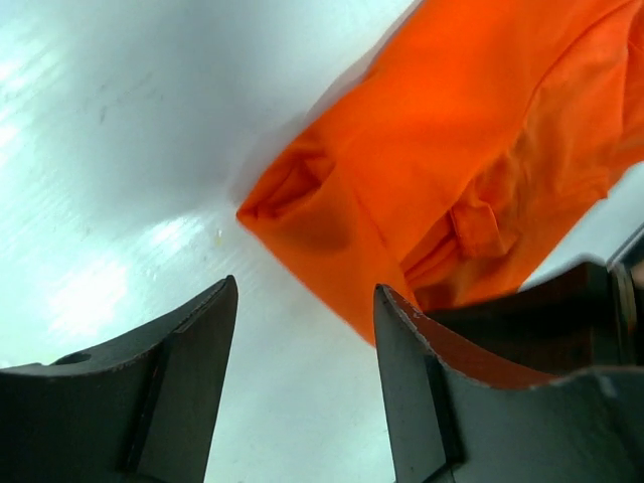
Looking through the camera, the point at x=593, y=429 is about 3.5 cm away.
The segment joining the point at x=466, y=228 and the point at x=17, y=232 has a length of 23.5 cm.
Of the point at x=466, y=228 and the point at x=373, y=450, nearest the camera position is the point at x=466, y=228.
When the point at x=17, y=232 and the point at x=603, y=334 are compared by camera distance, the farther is the point at x=603, y=334.
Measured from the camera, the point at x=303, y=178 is 19.3 cm away.
